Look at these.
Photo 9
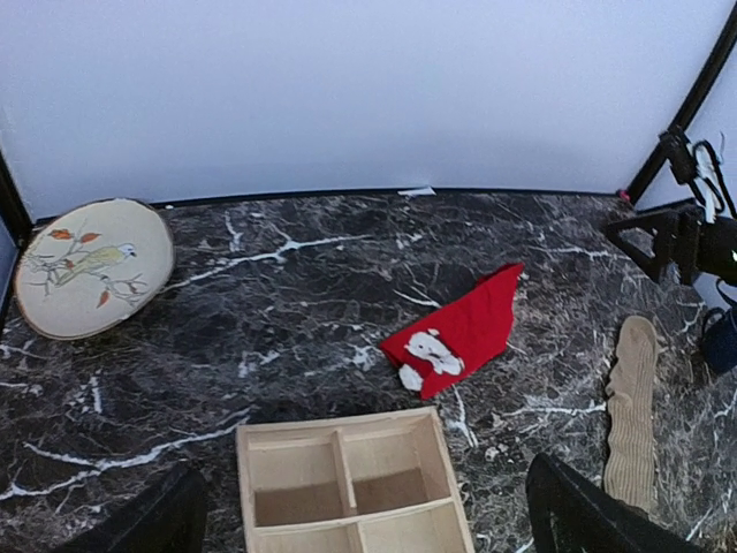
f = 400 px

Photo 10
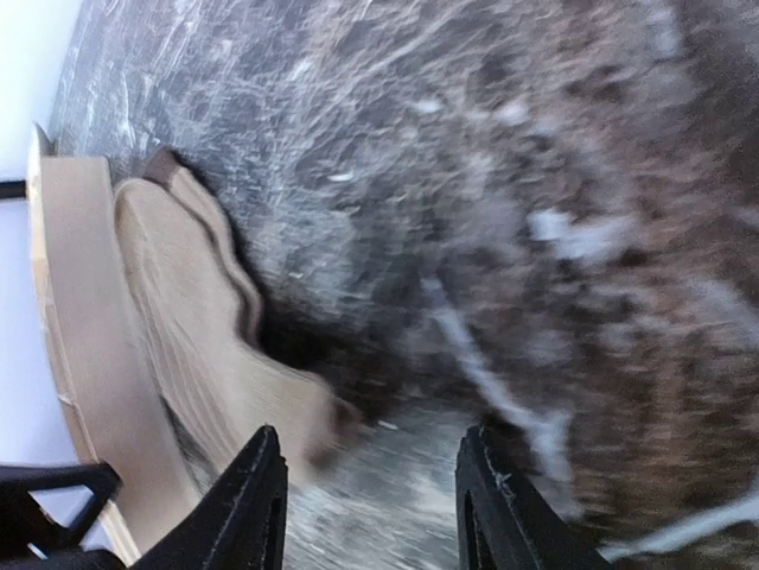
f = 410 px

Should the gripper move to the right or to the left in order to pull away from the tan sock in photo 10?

right

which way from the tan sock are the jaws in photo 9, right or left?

left

